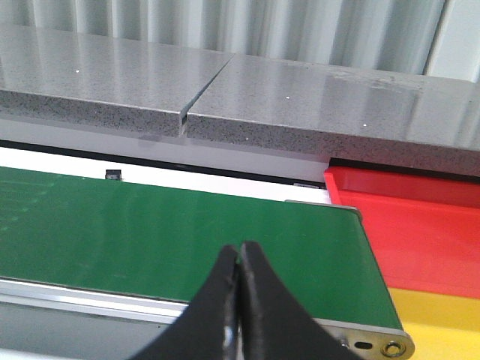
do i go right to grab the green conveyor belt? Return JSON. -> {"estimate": false}
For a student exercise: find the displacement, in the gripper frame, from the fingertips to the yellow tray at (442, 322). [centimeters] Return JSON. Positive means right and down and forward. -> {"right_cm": 18.1, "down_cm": 17.6, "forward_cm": 17.1}
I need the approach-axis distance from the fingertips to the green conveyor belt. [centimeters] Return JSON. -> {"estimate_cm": 16.6}
